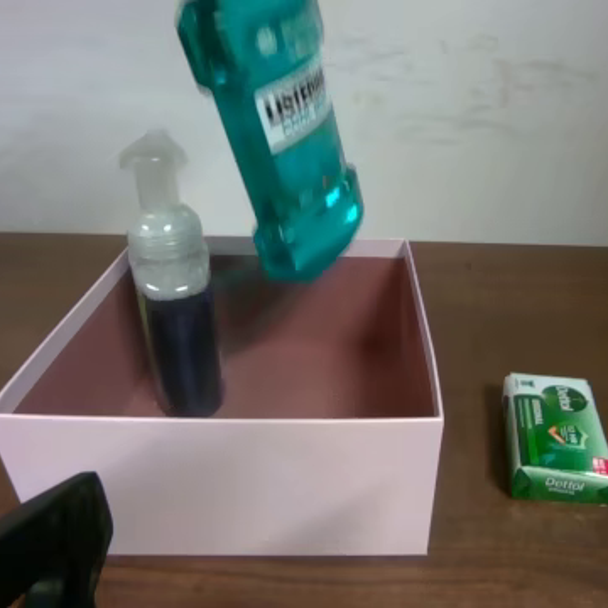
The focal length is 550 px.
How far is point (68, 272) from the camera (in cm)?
54.0
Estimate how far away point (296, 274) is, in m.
0.266
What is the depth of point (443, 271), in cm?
56.5
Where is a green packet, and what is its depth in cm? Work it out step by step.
Pixel: (558, 450)
Edges: (509, 439), (605, 439)
Size in the image = 605 - 509 = 96 px
Actual size: about 5.5 cm
Distance = focal length * actual size / size in the image = 550 * 5.5 / 96 = 31.5 cm
